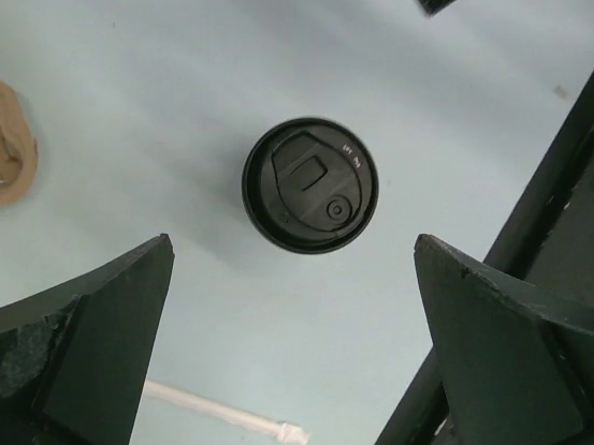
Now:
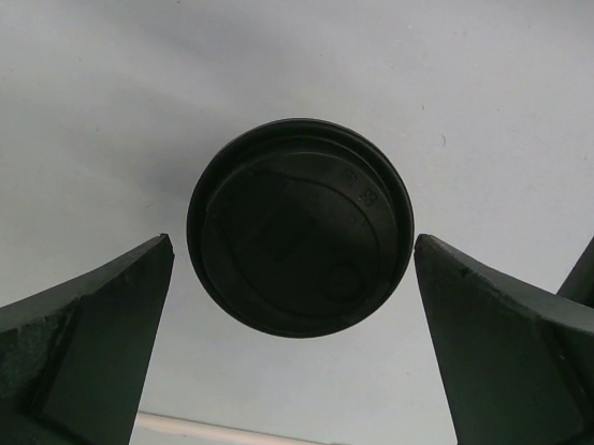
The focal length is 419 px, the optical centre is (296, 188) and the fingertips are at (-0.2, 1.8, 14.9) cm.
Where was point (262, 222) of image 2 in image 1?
[297, 164]
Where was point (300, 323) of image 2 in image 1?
[309, 235]
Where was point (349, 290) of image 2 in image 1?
[341, 216]
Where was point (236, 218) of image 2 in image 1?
[283, 158]
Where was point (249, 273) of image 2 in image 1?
[284, 195]
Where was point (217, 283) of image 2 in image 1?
[263, 201]
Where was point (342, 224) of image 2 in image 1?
[342, 175]
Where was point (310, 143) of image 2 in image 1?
[331, 126]
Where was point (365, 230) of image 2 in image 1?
[354, 181]
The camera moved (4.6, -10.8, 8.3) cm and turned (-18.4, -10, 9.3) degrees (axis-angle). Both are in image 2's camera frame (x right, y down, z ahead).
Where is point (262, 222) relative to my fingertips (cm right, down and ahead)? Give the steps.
Same point in image 1: (297, 164)
Lens distortion: small
Corrected for the turn = (297, 164) rotated by (18.4, 10, -9.3) degrees = (358, 14)
Shift in y = 14 - 222 = -208 px
Pixels from centre = 14 - 188 = -174 px
Depth = (focal length * move down - pixels from centre * move ahead) / shift = (419 * (-10.8) - (-174) * 8.3) / (-208) = (-4525.2 - (-1444.2)) / (-208) = -3081 / (-208) = 14.8 cm
Right of the camera = (x - centre x) * depth / focal length = (262 - 296) * 14.8 / 419 = -1.2 cm
Down from the camera = (y - centre y) * depth / focal length = (222 - 188) * 14.8 / 419 = 1.2 cm
Offset = (right, down, depth) - fingertips = (-1.2, 1.2, 14.8) - (-0.2, 1.8, 14.9) = (-1.0, -0.6, -0.1) cm
Is that point where the fingertips would close? yes
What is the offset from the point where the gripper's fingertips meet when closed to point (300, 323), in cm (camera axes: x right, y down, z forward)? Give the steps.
Same point in image 1: (309, 235)
Lens distortion: small
Corrected for the turn = (309, 235) rotated by (18.4, 10, -9.3) degrees = (381, 90)
Shift in y = 90 - 323 = -233 px
Pixels from centre = 90 - 188 = -98 px
Depth = (focal length * move down - pixels from centre * move ahead) / shift = (419 * (-10.8) - (-98) * 8.3) / (-233) = (-4525.2 - (-813.4)) / (-233) = -3711.8 / (-233) = 15.9 cm
Right of the camera = (x - centre x) * depth / focal length = (300 - 296) * 15.9 / 419 = 0.2 cm
Down from the camera = (y - centre y) * depth / focal length = (323 - 188) * 15.9 / 419 = 5.1 cm
Offset = (right, down, depth) - fingertips = (0.2, 5.1, 15.9) - (-0.2, 1.8, 14.9) = (0.4, 3.3, 1.0) cm
Is that point where the fingertips would close? no
